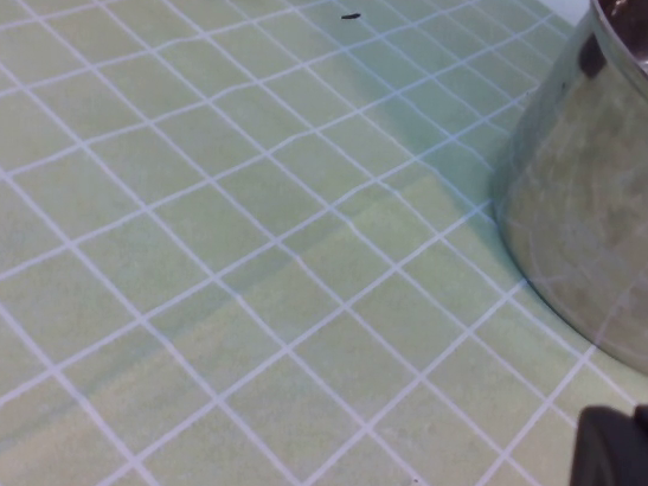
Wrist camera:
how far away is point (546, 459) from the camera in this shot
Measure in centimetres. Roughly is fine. 31
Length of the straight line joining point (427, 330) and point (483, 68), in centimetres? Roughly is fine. 26
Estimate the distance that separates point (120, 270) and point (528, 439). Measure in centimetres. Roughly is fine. 19
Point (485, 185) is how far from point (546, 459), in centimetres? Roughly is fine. 18
